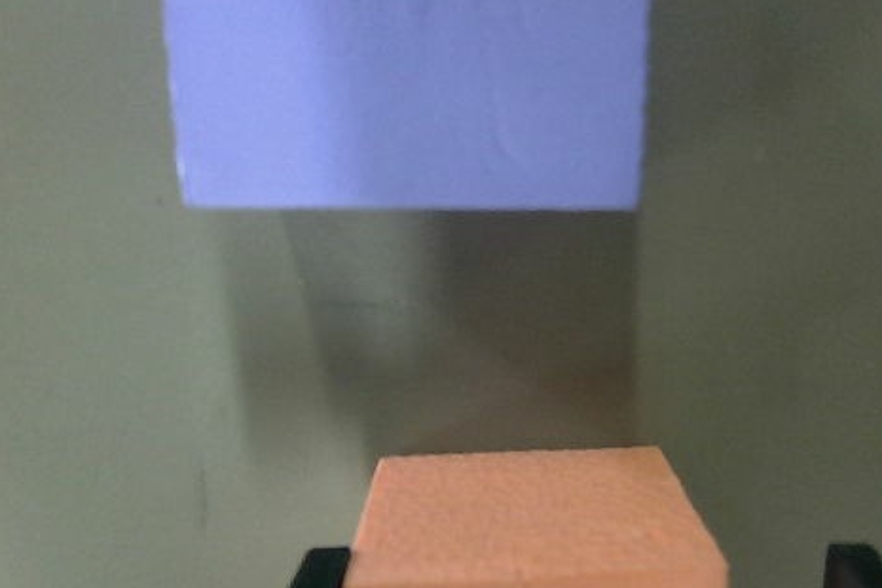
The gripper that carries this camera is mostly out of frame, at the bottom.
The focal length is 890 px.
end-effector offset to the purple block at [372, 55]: Left: 3 centimeters, up: 9 centimeters, back: 3 centimeters.
